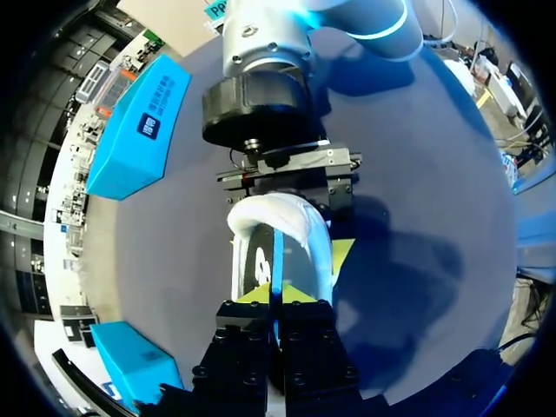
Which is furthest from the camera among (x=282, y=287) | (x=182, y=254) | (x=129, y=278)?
(x=129, y=278)

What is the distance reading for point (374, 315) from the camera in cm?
16.2

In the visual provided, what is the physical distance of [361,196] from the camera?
0.193 metres

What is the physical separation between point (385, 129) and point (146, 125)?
44.5cm

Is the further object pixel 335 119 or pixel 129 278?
pixel 129 278

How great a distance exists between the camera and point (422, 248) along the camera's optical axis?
0.155 metres

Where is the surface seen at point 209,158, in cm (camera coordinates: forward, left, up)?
(29.4, 11.6, 9.4)

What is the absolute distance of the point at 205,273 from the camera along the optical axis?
10.10 inches

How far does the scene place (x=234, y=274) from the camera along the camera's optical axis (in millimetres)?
133

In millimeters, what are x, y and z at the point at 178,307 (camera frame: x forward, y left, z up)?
(270, 180, -175)

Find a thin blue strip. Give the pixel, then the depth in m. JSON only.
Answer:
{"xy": [276, 261], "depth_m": 0.112}

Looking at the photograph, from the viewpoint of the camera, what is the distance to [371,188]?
189mm

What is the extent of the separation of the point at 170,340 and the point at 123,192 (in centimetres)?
40.3

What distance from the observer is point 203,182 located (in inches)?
11.37

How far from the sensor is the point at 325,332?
0.223 ft

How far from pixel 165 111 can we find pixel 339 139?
40.6 cm

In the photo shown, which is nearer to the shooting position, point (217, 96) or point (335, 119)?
point (217, 96)

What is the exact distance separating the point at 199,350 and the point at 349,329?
260 millimetres
